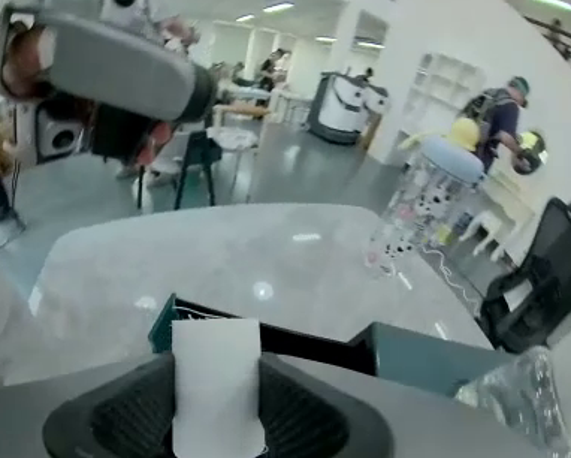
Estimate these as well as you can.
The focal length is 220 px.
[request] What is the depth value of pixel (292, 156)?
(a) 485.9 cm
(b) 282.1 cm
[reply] (b)
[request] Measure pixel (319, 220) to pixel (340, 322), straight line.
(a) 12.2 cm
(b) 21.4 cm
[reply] (b)
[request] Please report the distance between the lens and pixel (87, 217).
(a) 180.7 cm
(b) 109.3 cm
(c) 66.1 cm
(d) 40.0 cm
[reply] (b)
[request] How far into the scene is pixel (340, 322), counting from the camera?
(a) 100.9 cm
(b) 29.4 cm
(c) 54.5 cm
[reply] (b)
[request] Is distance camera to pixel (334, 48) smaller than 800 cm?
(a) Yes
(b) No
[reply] (a)
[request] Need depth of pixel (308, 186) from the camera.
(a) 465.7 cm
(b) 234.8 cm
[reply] (b)
